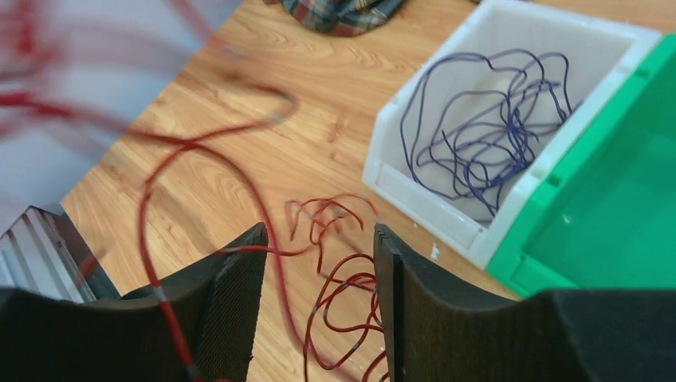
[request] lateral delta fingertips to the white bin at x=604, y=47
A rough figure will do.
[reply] It comes to 19 cm to the right.
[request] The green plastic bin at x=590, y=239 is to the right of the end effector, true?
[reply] yes
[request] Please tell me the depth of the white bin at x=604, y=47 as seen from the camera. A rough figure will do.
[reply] Close to 23 cm.
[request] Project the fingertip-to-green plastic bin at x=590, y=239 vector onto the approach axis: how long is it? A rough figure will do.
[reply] About 5 cm along the axis.
